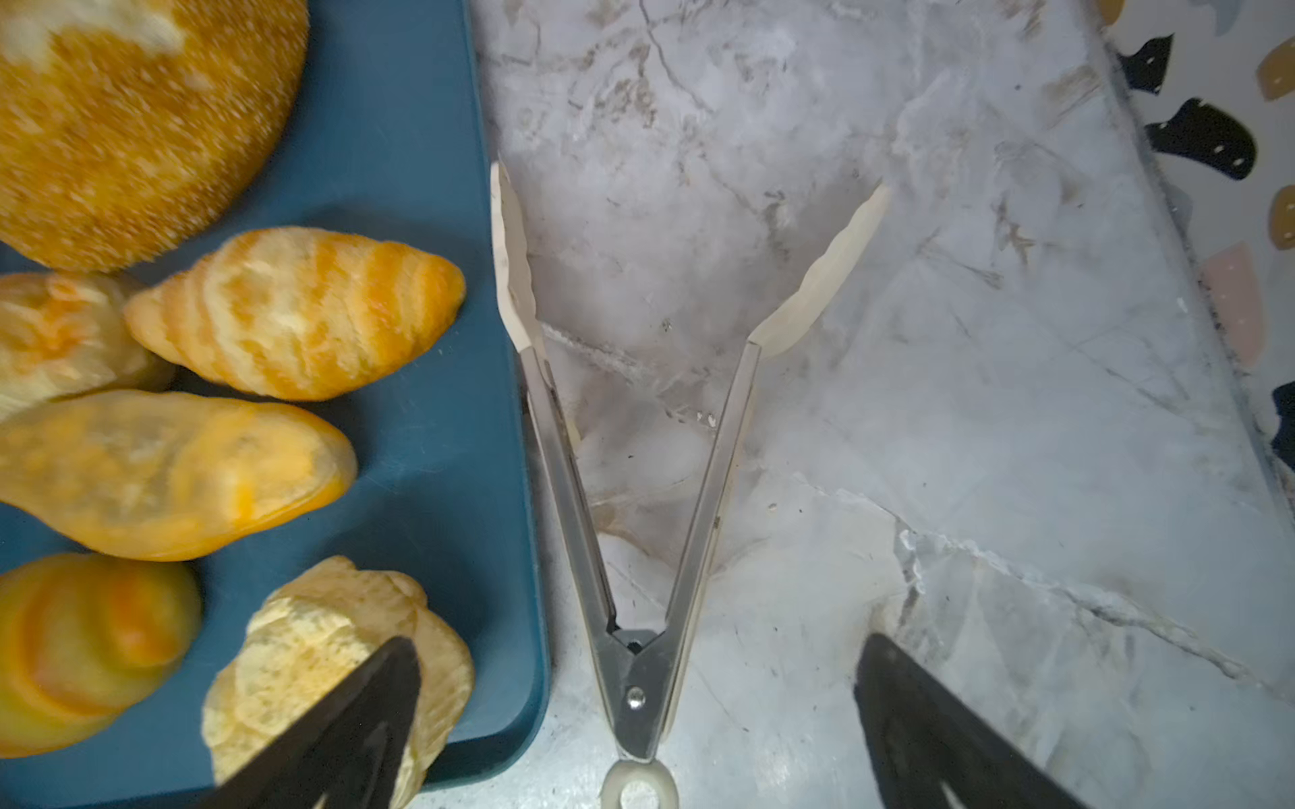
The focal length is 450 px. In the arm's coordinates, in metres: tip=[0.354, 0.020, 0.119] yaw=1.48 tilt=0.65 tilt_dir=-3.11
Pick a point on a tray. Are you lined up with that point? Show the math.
Tray: at (434, 433)
Spot straight below the gripper: (654, 569)
Offset right in the image ≈ -0.100 m
Offset up in the image ≈ 0.056 m
Image right, in the arm's axes = (cos(yaw), sin(yaw)) = (cos(1.48), sin(1.48)) = (0.091, 0.996)
Image up, in the arm's axes = (-sin(yaw), cos(yaw)) = (-0.996, 0.091)
Move = offset right × image right + offset up × image up = -0.100 × (0.091, 0.996) + 0.056 × (-0.996, 0.091) = (-0.065, -0.095) m
New position = tip + move = (0.354, 0.020) + (-0.065, -0.095) = (0.289, -0.075) m
Length of the move = √((-0.065)² + (-0.095)²) = 0.115 m
Lined up (within 0.02 m)? 0.115 ≥ 0.02, so no
